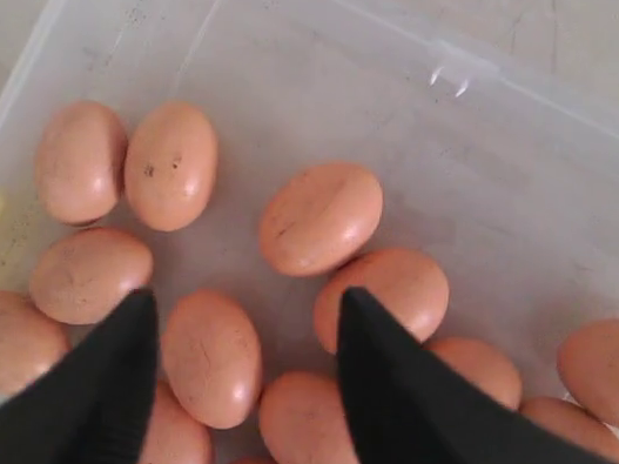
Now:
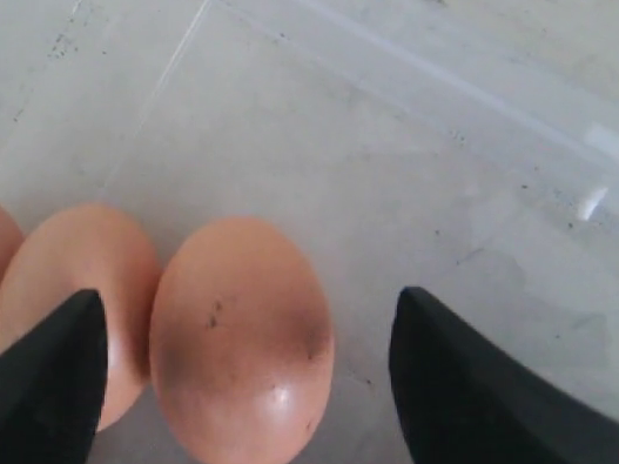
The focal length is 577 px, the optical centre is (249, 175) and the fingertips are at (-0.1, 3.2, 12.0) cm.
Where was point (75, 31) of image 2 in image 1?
[143, 5]
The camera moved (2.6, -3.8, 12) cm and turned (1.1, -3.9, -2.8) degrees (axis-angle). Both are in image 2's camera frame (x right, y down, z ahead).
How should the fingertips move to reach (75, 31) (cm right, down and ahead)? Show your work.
Match in image 1: (143, 5)
Lens distortion: small
Corrected for the turn = (143, 5) rotated by (-1.1, 3.9, 2.8) degrees = (192, 15)
Disparity in x = 192 - 75 = 117 px
Pixels from centre = 192 - 249 = -57 px
Depth = (focal length · move right - pixels from centre · move ahead) / disparity = (577 · 2.6 - (-57) · 12) / 117 = (1500.2 - (-684)) / 117 = 2184.2 / 117 = 18.7 cm
Right of the camera = (x - centre x) · depth / focal length = (75 - 249) · 18.7 / 577 = -5.6 cm
Down from the camera = (y - centre y) · depth / focal length = (31 - 175) · 18.7 / 577 = -4.7 cm
Offset = (right, down, depth) - fingertips = (-5.6, -4.7, 18.7) - (-0.1, 3.2, 12.0) = (-5.5, -7.9, 6.7) cm
Between the fingers? no
